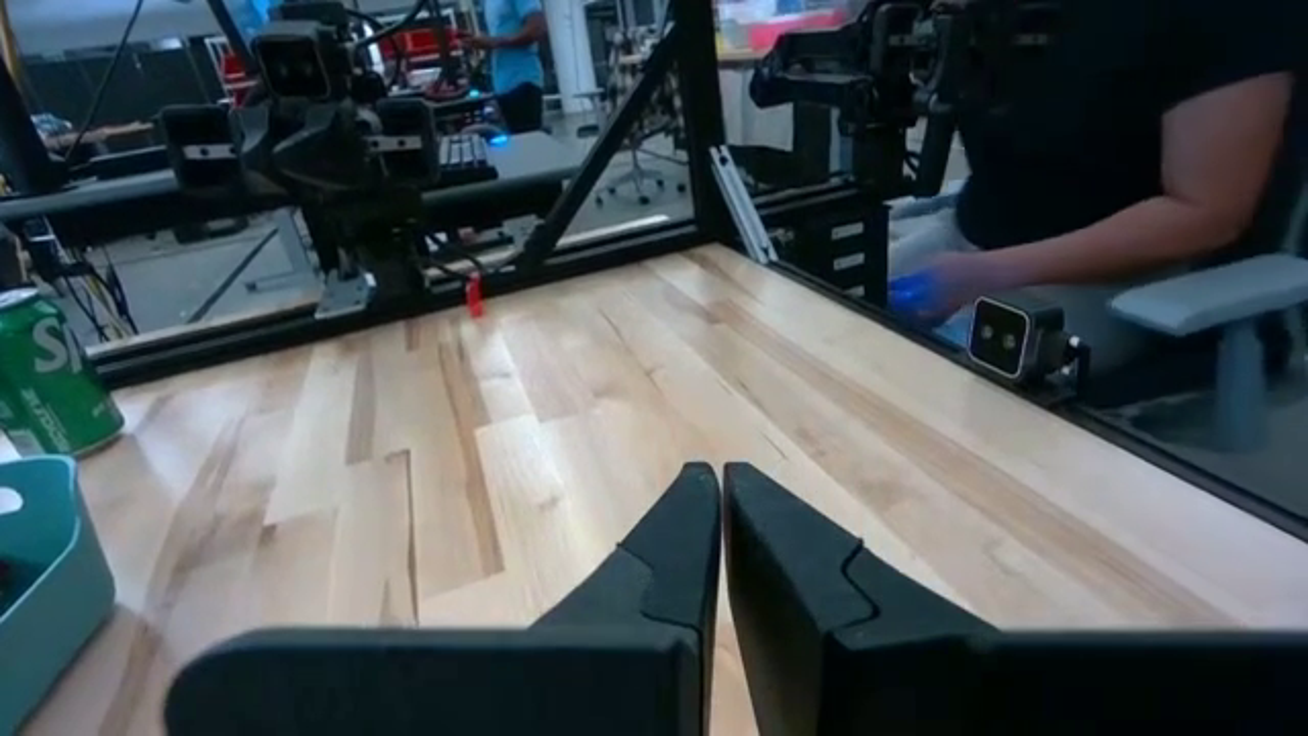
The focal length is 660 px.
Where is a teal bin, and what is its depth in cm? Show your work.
Pixel: (56, 595)
Endpoints: (58, 456), (58, 677)
Size in pixels = 677 - 456 = 221 px
Real size: about 10.6 cm
Depth = focal length * real size / size in pixels = 660 * 10.6 / 221 = 31.7 cm
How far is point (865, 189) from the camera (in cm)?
82.3
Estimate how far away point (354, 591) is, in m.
0.318
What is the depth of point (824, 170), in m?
0.840
